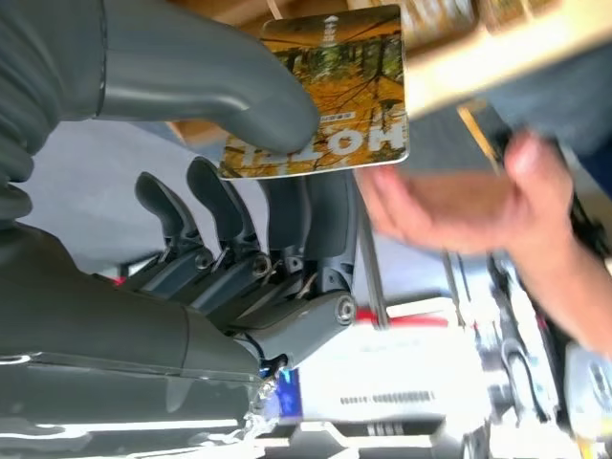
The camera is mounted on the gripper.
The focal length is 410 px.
Question: Which is the more distant of the spot at pixel x=526, y=425 and the spot at pixel x=541, y=92?
(a) the spot at pixel x=541, y=92
(b) the spot at pixel x=526, y=425
Answer: (b) the spot at pixel x=526, y=425

Question: Tell me how far it is between the spot at pixel x=580, y=225 and the spot at pixel x=551, y=333.
(a) 264 mm
(b) 516 mm
Answer: (b) 516 mm

Question: Tell me the distance from the camera to the spot at pixel x=535, y=98.
(a) 1825 mm
(b) 2920 mm
(c) 713 mm
(d) 1141 mm
Answer: (c) 713 mm

Question: Looking at this photo, would you say the spot at pixel x=551, y=333 is nearer to the camera than the spot at pixel x=540, y=90?
(a) Yes
(b) No
Answer: (b) No

Question: Work out how far the spot at pixel x=580, y=225 is from the camera's viewpoint.
(a) 1752 mm
(b) 2502 mm
Answer: (a) 1752 mm

